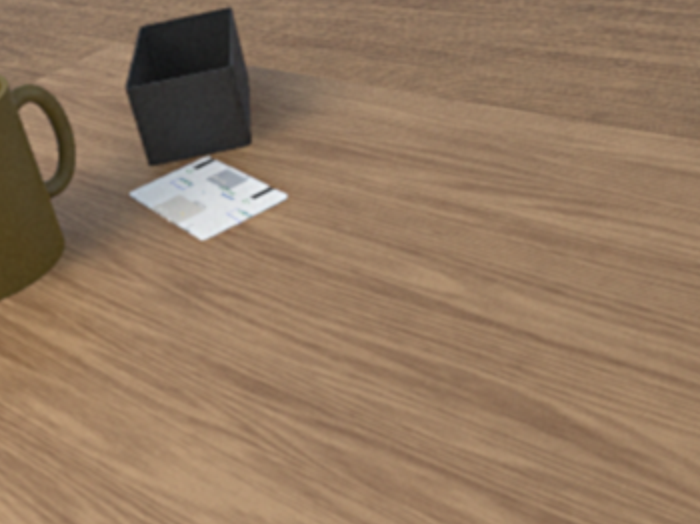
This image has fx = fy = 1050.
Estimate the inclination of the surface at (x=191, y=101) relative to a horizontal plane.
90 deg

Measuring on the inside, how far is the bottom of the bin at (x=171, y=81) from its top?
0.048 m

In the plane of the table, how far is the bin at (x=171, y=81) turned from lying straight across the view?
84 deg

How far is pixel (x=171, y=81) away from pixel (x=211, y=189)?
0.069 m

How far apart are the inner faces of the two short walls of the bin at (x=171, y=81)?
0.116 m

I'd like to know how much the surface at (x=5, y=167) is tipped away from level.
90 deg

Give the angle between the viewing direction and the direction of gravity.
59 deg

